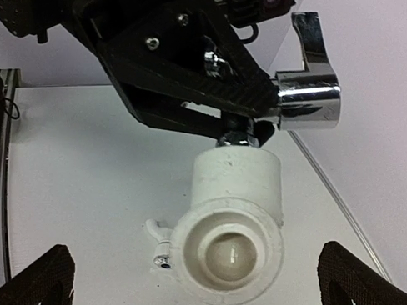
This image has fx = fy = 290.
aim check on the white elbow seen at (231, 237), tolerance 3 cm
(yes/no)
yes
